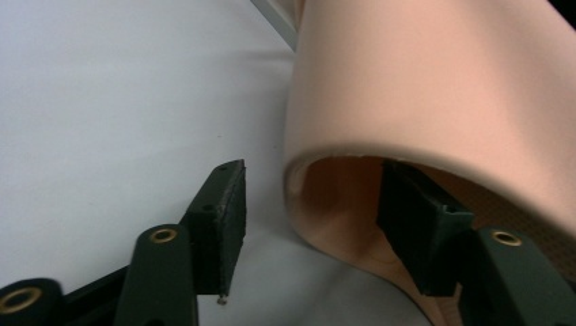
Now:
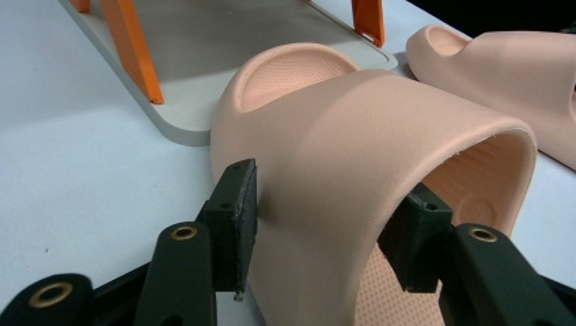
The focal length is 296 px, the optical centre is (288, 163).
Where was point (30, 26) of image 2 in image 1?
out of view
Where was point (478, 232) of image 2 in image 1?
on the gripper
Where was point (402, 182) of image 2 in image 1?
moved
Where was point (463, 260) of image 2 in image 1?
on the gripper
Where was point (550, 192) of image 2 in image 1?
out of view
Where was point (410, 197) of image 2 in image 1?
on the gripper
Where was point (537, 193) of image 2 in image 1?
out of view
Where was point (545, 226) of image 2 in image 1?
out of view
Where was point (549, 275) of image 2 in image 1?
out of view
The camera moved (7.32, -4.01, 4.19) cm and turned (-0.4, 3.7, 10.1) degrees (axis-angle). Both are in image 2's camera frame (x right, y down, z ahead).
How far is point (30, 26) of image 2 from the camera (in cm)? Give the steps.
In image 1: out of view, so can't triangulate
Estimated depth ~ 20.1 cm
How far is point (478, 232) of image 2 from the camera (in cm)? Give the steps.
In image 1: it moves with the camera, so can't triangulate
Estimated depth ~ 6.4 cm
